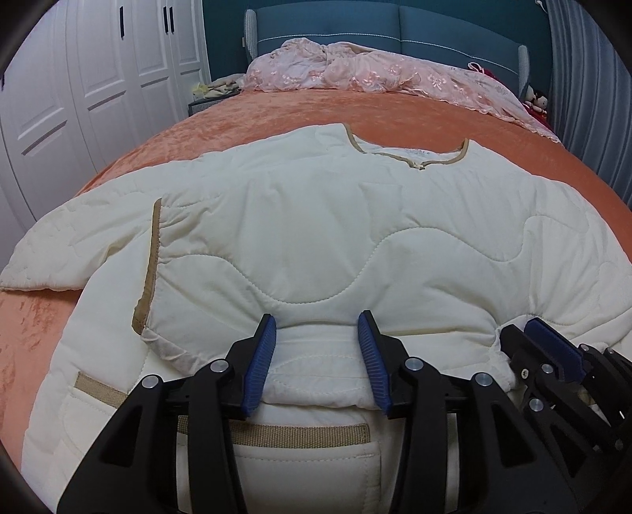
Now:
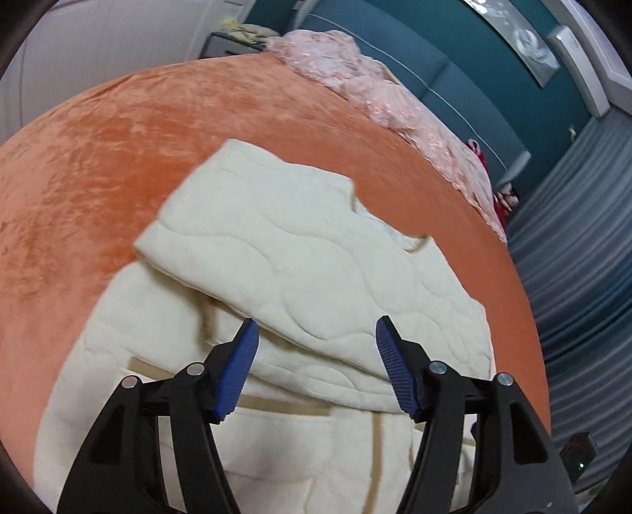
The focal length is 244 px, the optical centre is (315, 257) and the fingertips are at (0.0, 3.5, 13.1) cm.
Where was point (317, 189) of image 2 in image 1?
[302, 143]
